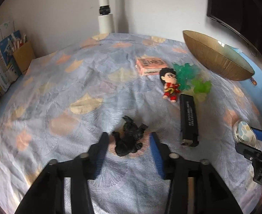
Prompt: Depth of the long black box at (189, 119) from the viewer?
Response: approx. 0.126 m

Prompt: Find the distance between the black animal figurine at (129, 139) and the camera.
Response: approx. 0.115 m

Prompt: How far away from the viewer does pixel (87, 141) sit?
Response: approx. 0.121 m

Prompt: For the log: distance between the pink box at (150, 66) and the long black box at (189, 119)?
Response: approx. 0.117 m

Prompt: closer to camera: the pink box at (150, 66) or the white pole at (106, 14)?
Response: the pink box

Prompt: pixel (112, 81) vs the red-clad doll at (170, 84), which is further away
Response: pixel (112, 81)

Prompt: Give me the range from the camera to pixel (212, 85).
Response: approx. 0.187 m

